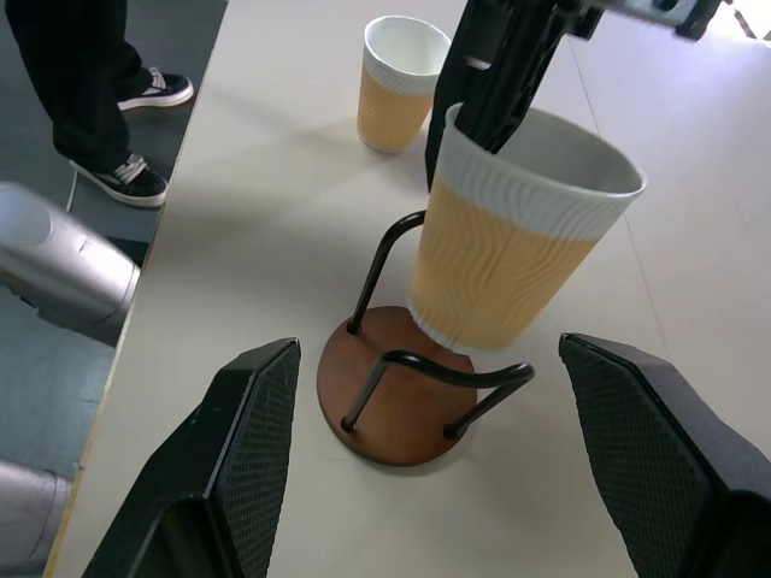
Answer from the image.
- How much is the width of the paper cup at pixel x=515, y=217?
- approximately 6.1 cm
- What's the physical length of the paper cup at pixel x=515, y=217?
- approximately 10.0 cm
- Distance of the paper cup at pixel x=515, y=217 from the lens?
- approximately 15.8 cm
